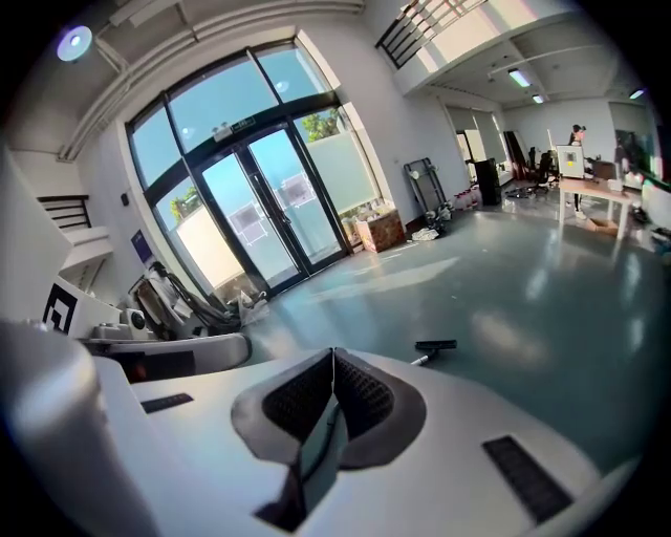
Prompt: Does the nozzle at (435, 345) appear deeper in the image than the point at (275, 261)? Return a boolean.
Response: False

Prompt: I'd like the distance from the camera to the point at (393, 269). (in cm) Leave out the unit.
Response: 180.2

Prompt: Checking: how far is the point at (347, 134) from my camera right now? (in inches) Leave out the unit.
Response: 85.2

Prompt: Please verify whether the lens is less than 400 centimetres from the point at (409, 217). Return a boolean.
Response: True

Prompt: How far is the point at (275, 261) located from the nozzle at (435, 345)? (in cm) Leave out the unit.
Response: 233.9

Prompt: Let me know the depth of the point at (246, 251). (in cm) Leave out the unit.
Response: 226.0

